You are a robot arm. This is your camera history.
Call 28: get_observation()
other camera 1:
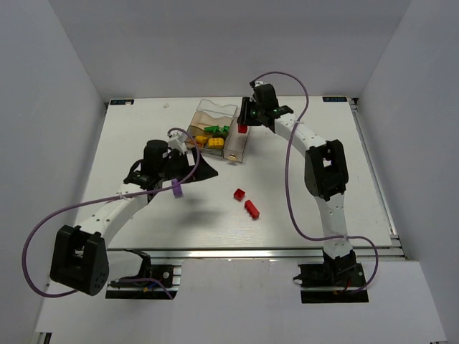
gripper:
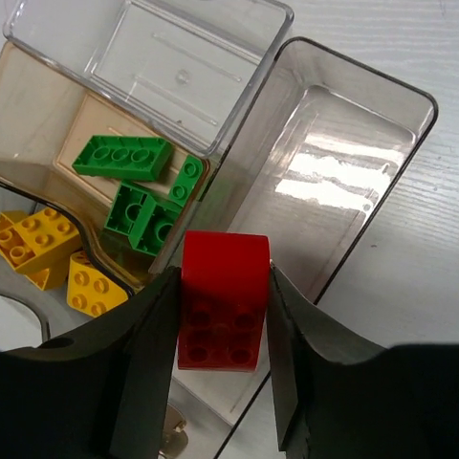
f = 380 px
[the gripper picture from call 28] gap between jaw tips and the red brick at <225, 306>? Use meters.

roughly 0.015 metres

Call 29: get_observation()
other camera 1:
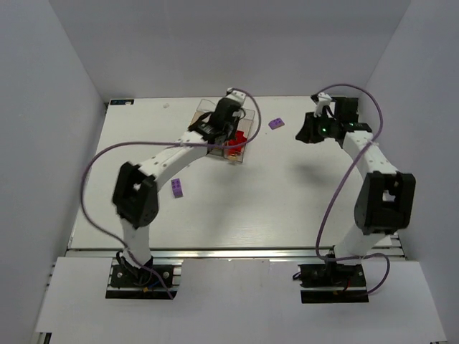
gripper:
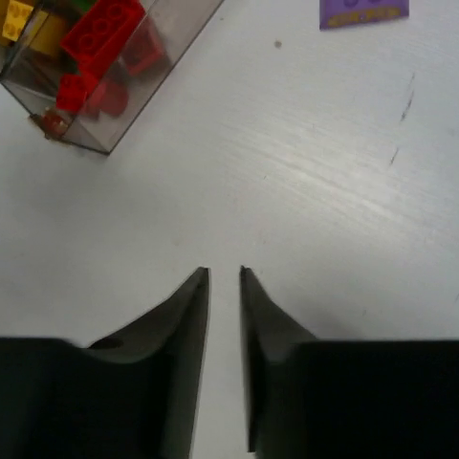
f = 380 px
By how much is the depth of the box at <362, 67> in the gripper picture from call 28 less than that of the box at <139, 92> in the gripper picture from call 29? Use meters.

0.144 metres

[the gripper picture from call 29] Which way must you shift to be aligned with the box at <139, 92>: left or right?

left

